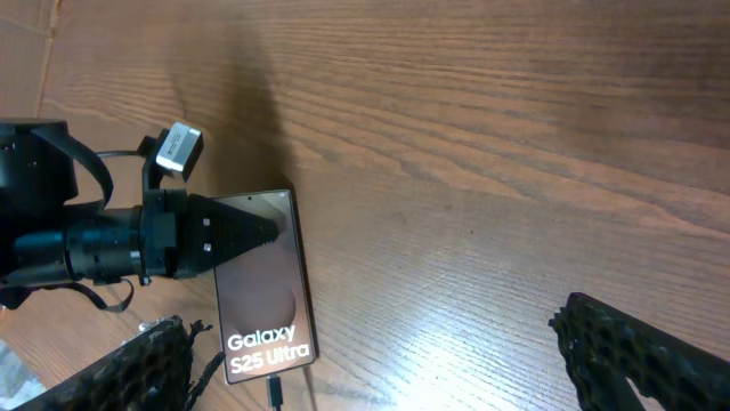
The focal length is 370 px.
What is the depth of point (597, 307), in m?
0.084
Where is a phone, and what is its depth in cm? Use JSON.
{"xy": [265, 309], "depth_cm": 33.2}
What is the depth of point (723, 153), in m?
0.209
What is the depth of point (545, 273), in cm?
24.9
